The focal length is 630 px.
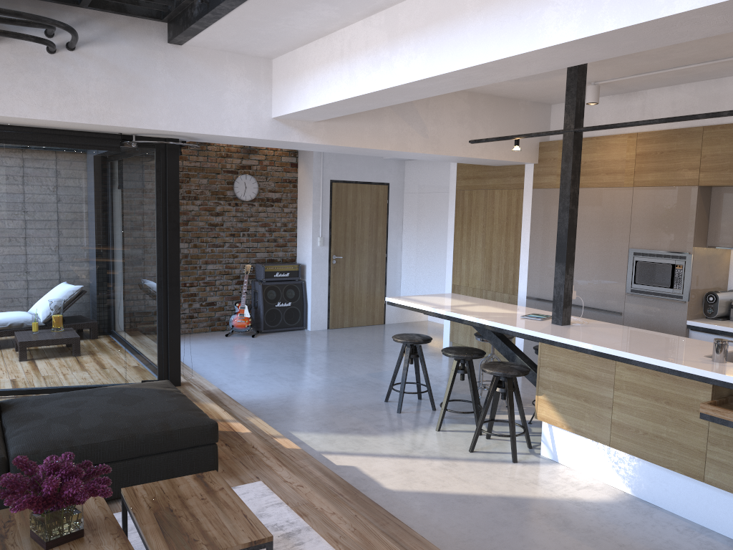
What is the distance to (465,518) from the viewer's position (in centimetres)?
360

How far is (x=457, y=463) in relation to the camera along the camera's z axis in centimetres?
438

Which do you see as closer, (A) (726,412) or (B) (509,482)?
(A) (726,412)

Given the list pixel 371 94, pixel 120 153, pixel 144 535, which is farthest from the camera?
pixel 120 153

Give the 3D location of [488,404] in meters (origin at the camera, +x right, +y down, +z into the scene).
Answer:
(0.88, 0.86, 4.57)

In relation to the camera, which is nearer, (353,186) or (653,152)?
(653,152)

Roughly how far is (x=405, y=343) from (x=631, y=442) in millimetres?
2080

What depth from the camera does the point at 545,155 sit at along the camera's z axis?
6567 millimetres

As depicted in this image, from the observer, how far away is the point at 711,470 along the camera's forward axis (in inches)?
135

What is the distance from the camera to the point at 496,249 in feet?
23.7

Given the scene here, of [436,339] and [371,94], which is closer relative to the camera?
[371,94]

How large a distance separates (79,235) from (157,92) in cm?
136

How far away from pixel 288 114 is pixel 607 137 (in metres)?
3.05

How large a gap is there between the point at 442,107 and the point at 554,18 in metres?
3.31

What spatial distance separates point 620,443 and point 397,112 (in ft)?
10.8

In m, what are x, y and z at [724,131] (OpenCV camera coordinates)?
(2.83, -1.21, 5.03)

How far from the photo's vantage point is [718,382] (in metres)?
3.39

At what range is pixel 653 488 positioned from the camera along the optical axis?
3.83 m

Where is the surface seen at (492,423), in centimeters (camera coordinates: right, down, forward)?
(96, 105, 481)

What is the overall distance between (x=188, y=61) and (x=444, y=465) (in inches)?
134

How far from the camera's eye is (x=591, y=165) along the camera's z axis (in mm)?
6090

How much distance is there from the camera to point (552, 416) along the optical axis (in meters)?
4.36

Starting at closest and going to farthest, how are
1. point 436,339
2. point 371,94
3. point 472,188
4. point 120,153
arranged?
point 371,94 < point 120,153 < point 472,188 < point 436,339
